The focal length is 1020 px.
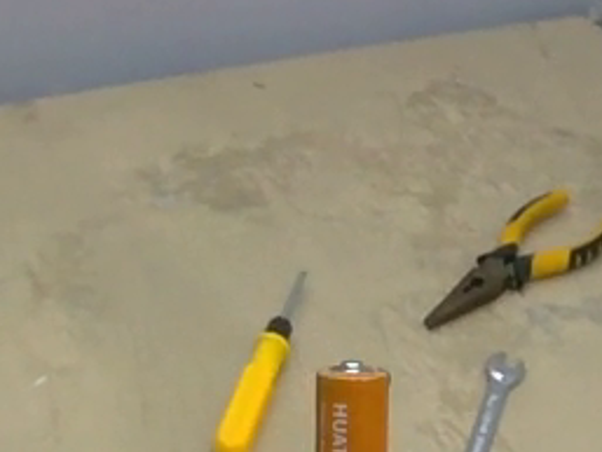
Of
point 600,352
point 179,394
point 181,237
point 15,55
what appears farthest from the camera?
point 15,55

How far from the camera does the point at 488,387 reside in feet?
1.749

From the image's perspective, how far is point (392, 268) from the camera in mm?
619

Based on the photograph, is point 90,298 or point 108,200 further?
point 108,200

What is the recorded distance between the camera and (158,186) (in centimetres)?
67.8

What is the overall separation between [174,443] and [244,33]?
42.9 centimetres

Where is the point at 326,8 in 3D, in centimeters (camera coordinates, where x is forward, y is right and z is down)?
(85.9, 2.3, -17.4)

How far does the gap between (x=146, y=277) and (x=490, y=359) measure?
0.670 ft

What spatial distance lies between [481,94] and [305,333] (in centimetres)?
31.7

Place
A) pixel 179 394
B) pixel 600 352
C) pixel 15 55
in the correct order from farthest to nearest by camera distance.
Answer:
pixel 15 55 > pixel 600 352 > pixel 179 394

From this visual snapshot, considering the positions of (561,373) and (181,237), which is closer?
(561,373)

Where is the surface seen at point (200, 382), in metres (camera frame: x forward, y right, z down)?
(0.530, -0.052, 0.082)

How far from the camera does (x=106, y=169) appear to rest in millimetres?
692

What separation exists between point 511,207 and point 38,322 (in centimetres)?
31.2

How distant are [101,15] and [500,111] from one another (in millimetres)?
304

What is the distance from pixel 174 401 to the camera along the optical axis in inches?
20.40

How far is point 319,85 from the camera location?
802mm

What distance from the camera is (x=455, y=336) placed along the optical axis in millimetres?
569

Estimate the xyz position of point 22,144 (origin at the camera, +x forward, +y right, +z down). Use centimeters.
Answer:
(71.2, -18.7, -5.3)

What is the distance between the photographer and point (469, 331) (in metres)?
0.572

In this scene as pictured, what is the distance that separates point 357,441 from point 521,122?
66.3 centimetres

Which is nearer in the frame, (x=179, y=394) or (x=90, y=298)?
(x=179, y=394)

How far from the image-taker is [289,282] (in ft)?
1.978
